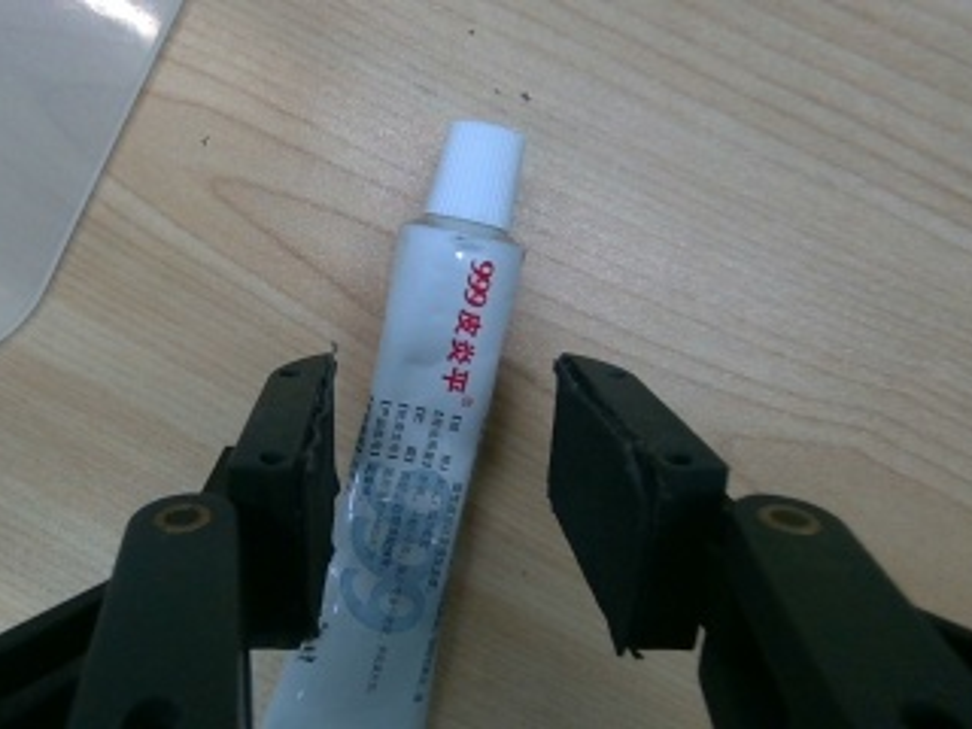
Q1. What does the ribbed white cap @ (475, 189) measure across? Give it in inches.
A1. Approximately 0.5 in.

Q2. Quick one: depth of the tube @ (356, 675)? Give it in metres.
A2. Approximately 0.119 m.

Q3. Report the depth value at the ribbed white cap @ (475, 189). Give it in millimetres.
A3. Approximately 112 mm.

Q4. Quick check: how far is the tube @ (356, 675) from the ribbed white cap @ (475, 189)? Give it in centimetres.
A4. Approximately 8.9 cm.

